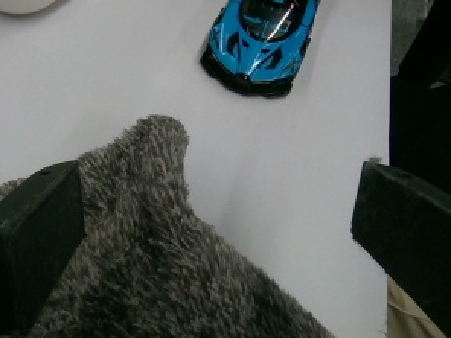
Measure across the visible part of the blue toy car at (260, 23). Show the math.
Real span ≈ 6.6 cm
Opposite edges: (221, 9), (308, 41)
Apparent span = √((308 - 221)² + (41 - 9)²) = 93 px
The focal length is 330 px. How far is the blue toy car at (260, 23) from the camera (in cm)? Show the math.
Depth = focal length × real span / apparent span = 330 × 6.6 / 93 = 23.4 cm
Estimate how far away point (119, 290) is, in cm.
10.3
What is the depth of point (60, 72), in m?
0.23
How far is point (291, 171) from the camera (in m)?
0.21
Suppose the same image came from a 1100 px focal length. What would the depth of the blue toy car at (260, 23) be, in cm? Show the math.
Depth = focal length × real span / apparent span = 1100 × 6.6 / 93 = 78.1 cm
